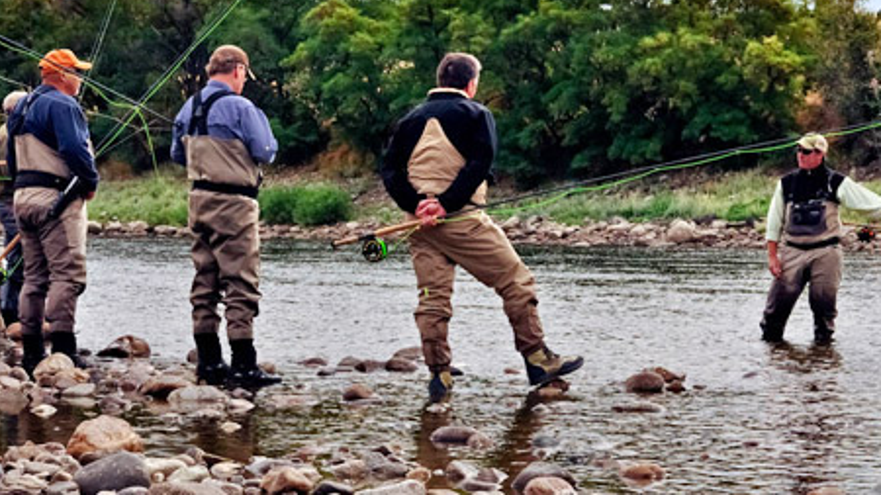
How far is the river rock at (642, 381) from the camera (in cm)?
1647.1
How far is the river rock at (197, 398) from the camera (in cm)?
1561.1
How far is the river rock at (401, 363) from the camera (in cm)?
1837.3
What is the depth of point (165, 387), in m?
16.169
